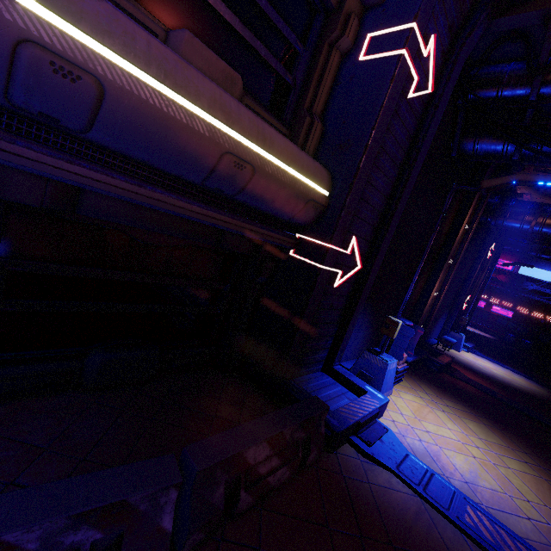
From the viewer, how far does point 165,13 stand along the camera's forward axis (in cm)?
358

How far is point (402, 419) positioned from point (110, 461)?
6193 mm

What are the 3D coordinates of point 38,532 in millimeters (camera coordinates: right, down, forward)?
(-1622, 1757, 1884)

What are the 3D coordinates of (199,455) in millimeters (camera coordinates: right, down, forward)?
(-774, 1822, 2797)

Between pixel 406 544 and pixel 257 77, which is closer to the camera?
pixel 406 544

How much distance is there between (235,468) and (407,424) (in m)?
5.14

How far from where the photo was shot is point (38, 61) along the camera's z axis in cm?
215

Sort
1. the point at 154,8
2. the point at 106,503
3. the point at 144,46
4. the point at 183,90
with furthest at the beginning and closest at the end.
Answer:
the point at 154,8, the point at 183,90, the point at 144,46, the point at 106,503

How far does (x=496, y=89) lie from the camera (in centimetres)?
684

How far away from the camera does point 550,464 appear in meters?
7.04

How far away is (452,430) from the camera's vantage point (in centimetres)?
698

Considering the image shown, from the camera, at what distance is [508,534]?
4.25 m

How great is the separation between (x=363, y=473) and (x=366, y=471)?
0.09 m

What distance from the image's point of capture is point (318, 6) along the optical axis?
493 cm

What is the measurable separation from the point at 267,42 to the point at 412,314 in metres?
11.2

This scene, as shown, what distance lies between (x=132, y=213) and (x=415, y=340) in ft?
28.4

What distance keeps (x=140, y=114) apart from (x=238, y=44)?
2690 mm

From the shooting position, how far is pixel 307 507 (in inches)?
143

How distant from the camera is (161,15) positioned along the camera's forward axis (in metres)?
3.55

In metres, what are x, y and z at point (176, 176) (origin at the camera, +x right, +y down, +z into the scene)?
(-1.27, -1.27, 3.56)

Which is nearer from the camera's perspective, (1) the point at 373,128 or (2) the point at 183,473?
(2) the point at 183,473

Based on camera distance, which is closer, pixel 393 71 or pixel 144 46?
pixel 144 46

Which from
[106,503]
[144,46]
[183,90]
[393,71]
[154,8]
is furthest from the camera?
[393,71]
